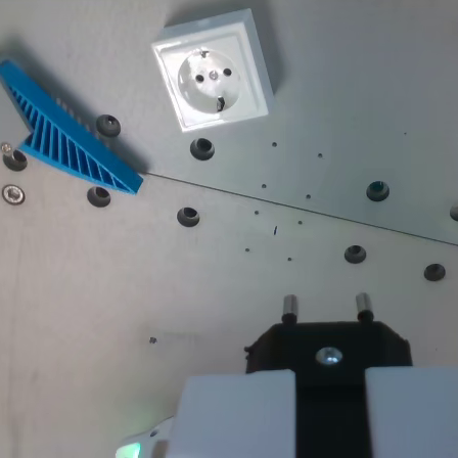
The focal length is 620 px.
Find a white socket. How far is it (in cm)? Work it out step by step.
Position in the image: (212, 63)
Opposite edges: (200, 20), (224, 121)
Size in pixels = √((224 - 200)² + (121 - 20)²) = 104 px
True size ≈ 6.8 cm
Distance = focal length · true size / size in pixels = 620 · 6.8 / 104 = 40.5 cm
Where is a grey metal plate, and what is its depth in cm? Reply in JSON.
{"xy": [398, 66], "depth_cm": 44.5}
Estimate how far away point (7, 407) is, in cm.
59.4
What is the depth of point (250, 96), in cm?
40.2
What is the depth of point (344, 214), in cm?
49.9
